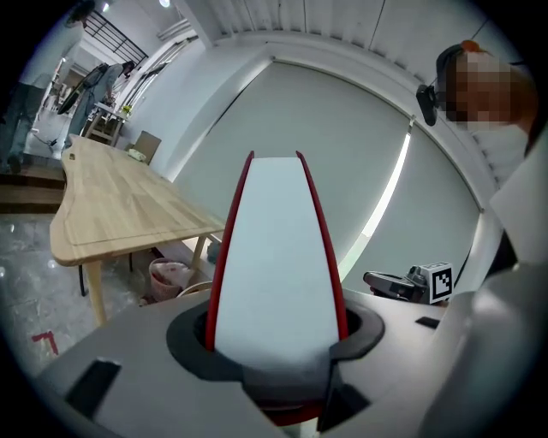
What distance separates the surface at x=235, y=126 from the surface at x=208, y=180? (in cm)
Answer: around 58.2cm
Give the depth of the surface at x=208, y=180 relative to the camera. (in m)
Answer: around 1.083m
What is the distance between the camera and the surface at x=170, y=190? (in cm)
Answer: around 71.1cm
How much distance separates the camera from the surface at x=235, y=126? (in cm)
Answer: around 103.1cm
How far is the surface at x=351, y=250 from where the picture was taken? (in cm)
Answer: around 93.9cm
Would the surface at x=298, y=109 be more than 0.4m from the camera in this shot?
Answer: yes
